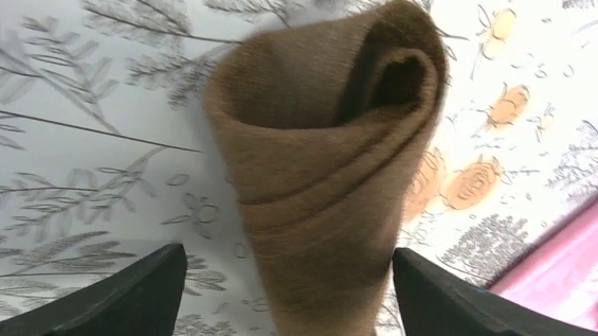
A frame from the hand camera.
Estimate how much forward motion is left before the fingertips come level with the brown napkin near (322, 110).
~0.013 meters.
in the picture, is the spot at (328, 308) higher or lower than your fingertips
Lower.
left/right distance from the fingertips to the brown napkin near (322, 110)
Right 0.010 meters.
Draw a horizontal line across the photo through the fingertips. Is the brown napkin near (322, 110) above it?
Yes.
